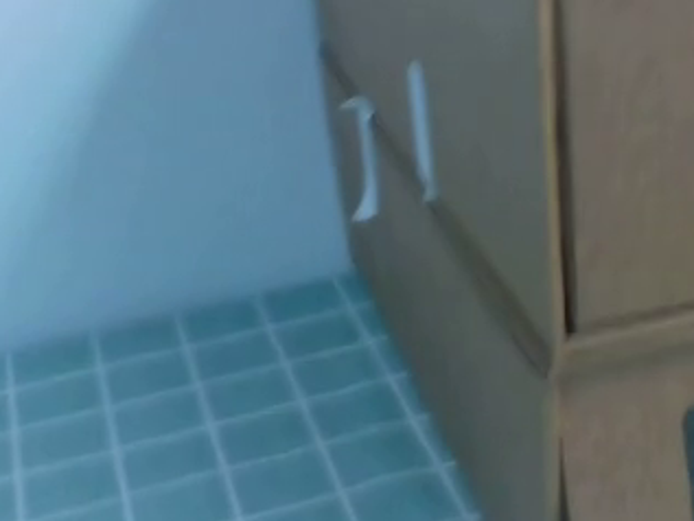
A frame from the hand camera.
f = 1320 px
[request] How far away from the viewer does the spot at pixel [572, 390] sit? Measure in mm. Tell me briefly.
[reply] It's roughly 433 mm from the lens.
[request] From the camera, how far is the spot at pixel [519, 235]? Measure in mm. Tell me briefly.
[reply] Looks like 432 mm.
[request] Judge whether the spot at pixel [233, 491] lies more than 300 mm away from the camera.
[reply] yep
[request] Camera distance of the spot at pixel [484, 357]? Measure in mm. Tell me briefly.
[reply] The depth is 505 mm.
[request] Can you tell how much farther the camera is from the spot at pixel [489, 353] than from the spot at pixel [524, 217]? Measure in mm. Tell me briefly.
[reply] Something like 72 mm.
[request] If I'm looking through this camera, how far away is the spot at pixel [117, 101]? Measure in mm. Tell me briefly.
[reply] 706 mm from the camera.
